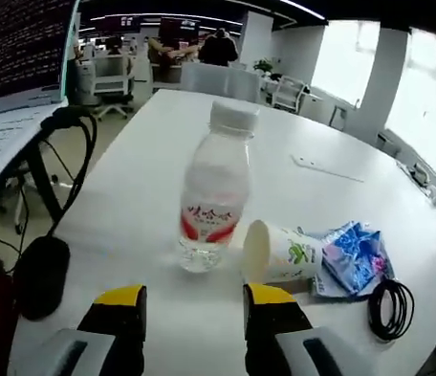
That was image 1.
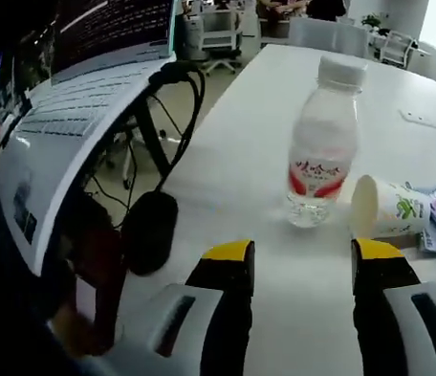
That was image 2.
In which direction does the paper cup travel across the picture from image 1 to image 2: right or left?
right
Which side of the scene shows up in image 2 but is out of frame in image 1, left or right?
left
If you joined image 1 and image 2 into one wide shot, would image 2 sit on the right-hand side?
no
